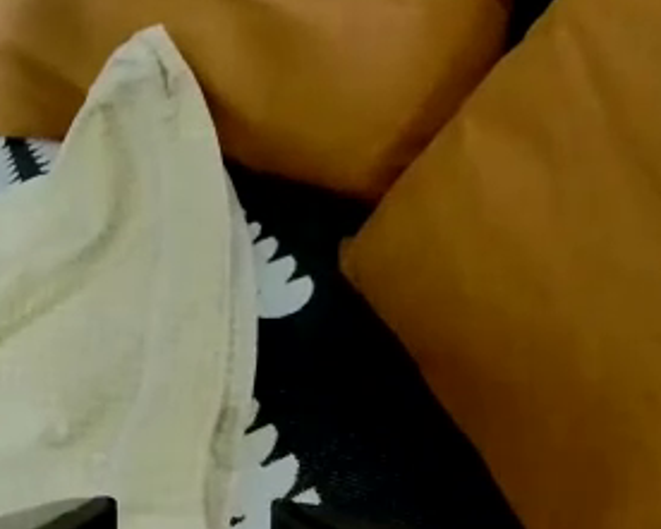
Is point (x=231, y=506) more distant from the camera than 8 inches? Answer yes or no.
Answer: No
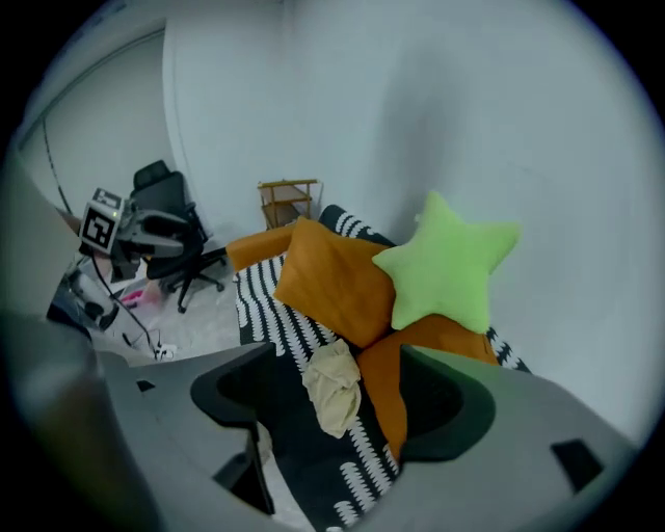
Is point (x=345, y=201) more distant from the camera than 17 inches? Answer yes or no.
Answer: Yes
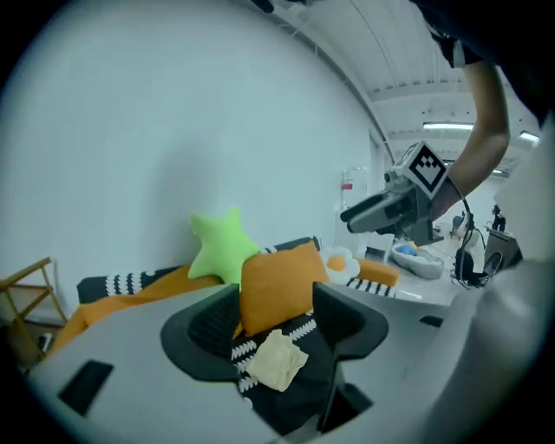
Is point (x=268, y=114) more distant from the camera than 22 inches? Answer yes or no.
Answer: Yes
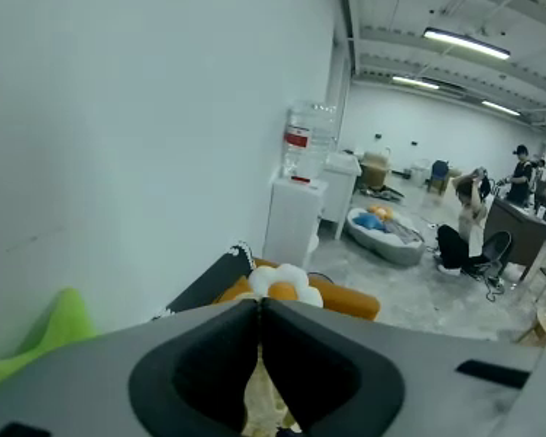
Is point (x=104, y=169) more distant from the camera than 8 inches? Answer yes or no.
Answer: Yes
